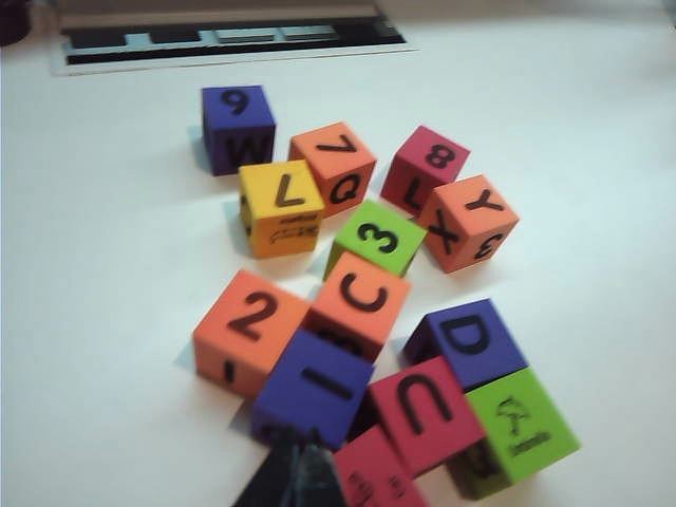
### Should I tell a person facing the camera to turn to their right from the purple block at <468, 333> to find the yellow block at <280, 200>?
Yes

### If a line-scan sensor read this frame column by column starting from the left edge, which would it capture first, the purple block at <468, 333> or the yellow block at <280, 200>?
The yellow block

